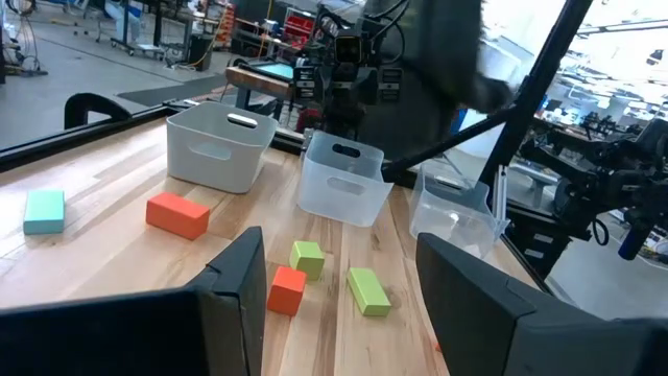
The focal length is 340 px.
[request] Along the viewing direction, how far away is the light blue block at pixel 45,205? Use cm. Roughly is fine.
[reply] 33 cm
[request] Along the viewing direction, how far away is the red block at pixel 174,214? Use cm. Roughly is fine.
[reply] 37 cm
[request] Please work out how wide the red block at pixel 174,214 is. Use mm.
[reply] 38 mm
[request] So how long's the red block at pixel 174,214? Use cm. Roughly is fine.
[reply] 7 cm
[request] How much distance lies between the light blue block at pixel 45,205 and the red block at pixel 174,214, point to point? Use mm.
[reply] 119 mm
